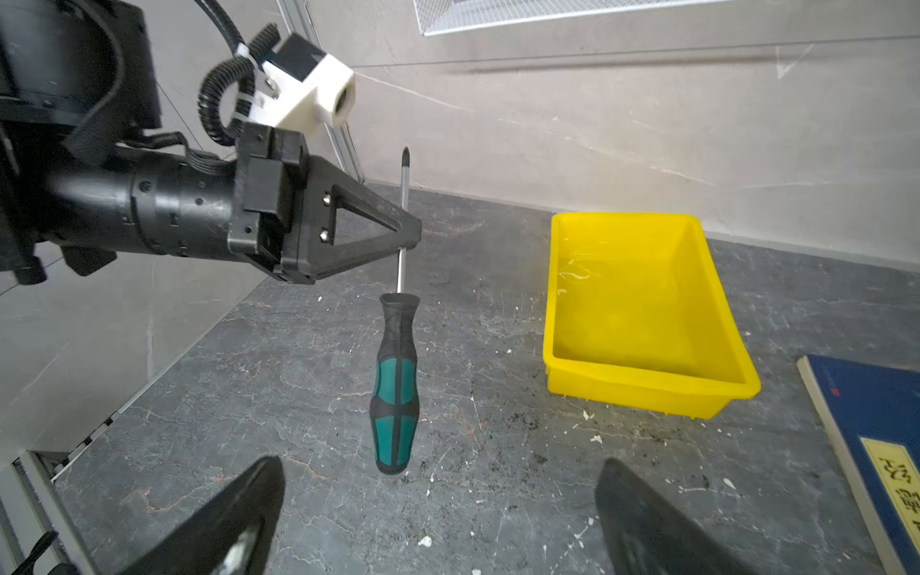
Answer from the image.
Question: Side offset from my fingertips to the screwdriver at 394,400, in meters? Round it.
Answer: It's 0.03m to the left.

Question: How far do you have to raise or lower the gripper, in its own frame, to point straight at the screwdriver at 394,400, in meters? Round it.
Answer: Shift 0.06m down.

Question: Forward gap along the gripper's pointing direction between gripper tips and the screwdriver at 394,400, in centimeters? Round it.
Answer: Approx. 9cm.

